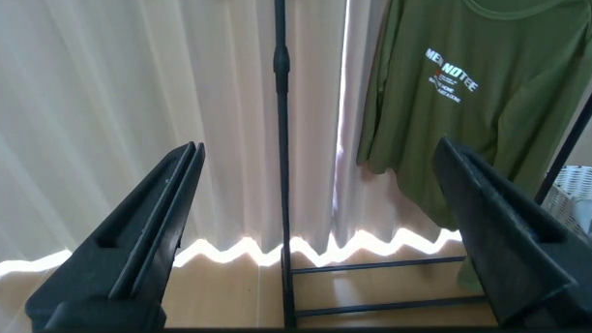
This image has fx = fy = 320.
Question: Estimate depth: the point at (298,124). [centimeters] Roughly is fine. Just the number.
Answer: 98

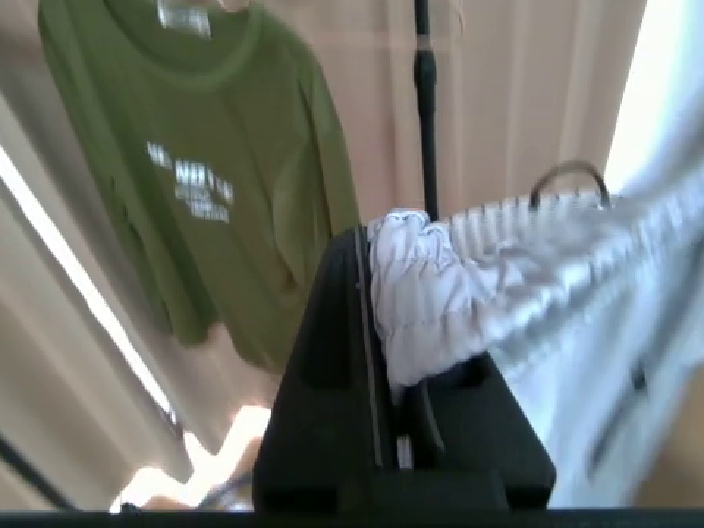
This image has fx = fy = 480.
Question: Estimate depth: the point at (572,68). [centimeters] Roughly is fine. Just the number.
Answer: 119

